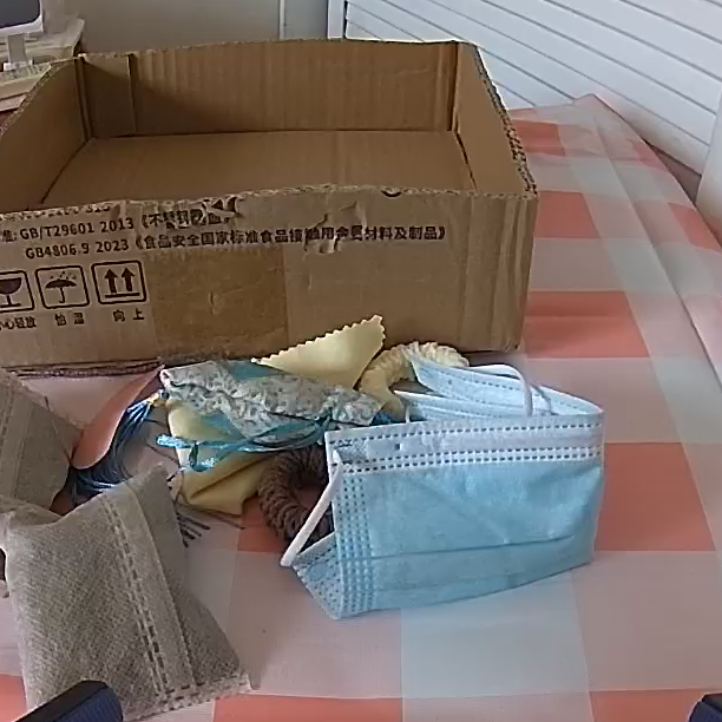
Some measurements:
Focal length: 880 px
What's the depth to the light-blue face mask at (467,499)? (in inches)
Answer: 10.6 inches.
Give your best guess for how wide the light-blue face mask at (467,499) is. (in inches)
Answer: 3.4 inches.
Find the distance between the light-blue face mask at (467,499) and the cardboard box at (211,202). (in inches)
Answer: 5.8 inches.
